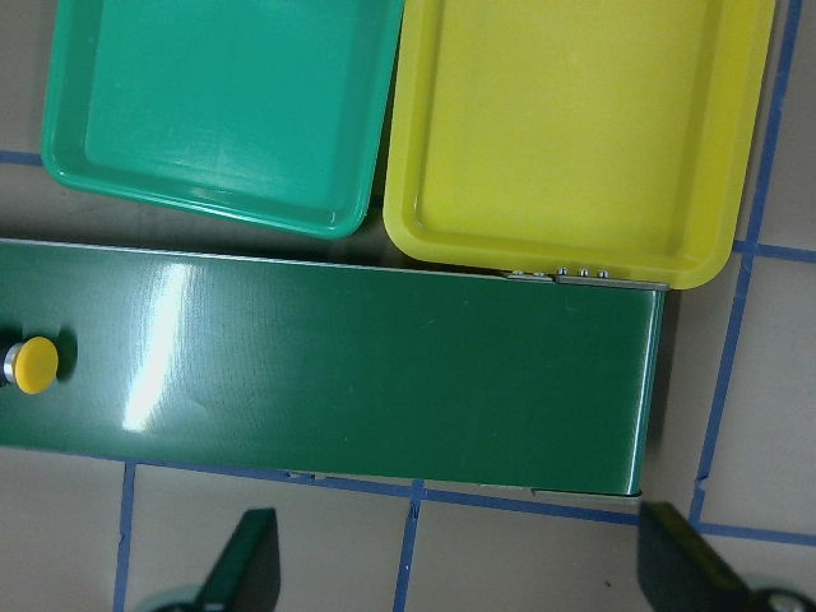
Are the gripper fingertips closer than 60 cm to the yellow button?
yes
